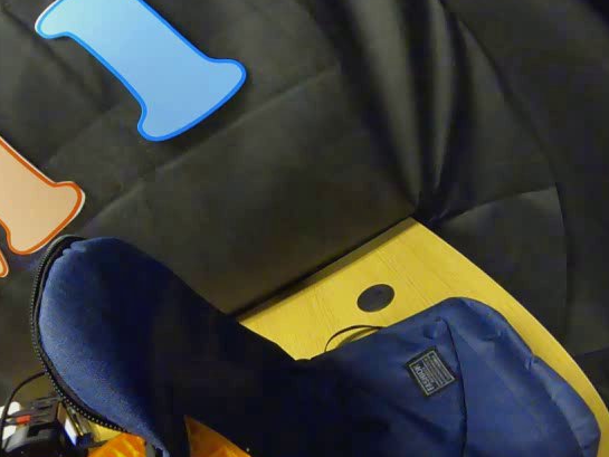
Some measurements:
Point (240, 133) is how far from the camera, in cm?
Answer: 44.7 cm, roughly.
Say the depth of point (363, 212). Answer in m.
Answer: That's 0.559 m.
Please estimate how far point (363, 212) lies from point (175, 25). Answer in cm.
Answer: That's roughly 40.1 cm.
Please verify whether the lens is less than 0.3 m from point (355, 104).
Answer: No.
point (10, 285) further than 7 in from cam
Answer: Yes.
